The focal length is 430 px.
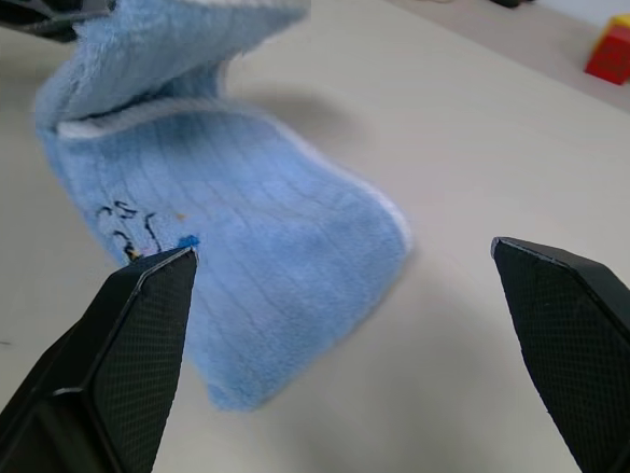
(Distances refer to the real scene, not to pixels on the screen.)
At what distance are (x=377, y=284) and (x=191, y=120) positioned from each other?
0.144m

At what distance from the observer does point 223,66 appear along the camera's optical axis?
0.257 m

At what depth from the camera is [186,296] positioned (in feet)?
0.310

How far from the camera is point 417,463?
6.01 inches

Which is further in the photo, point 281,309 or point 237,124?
point 237,124

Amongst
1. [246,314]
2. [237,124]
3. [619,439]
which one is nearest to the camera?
[619,439]

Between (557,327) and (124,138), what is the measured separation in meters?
0.226

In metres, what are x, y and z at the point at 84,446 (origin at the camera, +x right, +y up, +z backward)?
(-0.031, -0.029, -0.057)

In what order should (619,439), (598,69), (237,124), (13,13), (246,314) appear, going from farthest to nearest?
1. (598,69)
2. (237,124)
3. (246,314)
4. (13,13)
5. (619,439)

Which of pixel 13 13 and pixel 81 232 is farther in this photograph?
pixel 81 232

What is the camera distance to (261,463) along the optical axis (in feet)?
0.503

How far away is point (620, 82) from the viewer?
41.5 cm

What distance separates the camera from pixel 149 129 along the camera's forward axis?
0.779 ft

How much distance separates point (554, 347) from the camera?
7.8 centimetres

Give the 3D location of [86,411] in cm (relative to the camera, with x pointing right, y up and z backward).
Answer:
(-3.0, -2.3, -5.6)

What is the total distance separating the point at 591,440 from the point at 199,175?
8.15 inches

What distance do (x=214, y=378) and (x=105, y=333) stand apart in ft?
0.386

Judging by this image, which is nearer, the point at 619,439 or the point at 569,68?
the point at 619,439

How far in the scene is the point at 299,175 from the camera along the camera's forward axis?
0.247 m

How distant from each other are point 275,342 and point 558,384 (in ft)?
0.396

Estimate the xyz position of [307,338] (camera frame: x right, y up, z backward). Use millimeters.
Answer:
(-3, -44, -183)

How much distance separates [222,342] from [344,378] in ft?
0.173

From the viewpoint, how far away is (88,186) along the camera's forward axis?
219 mm
